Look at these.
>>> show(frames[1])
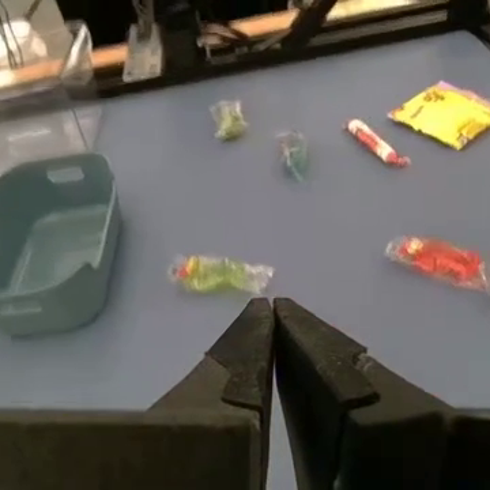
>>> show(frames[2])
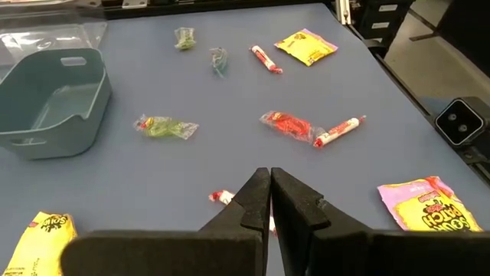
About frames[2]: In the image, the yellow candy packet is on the left.
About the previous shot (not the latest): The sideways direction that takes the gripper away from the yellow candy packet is left.
